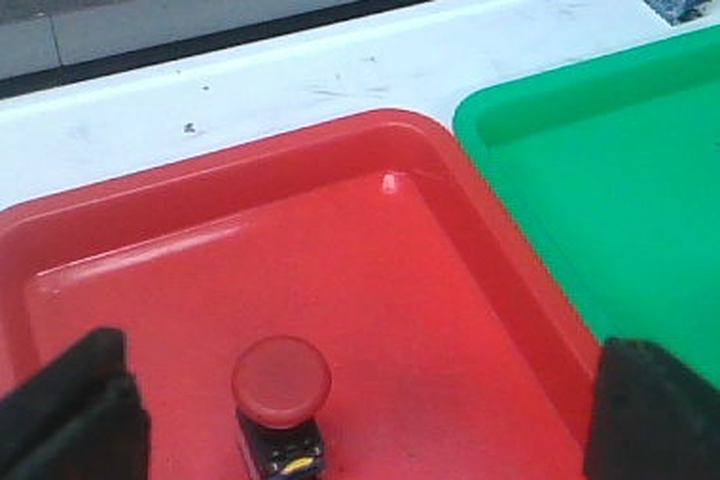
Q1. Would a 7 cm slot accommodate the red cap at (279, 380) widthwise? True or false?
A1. true

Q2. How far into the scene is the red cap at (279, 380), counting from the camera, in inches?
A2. About 14.1 in from the camera.

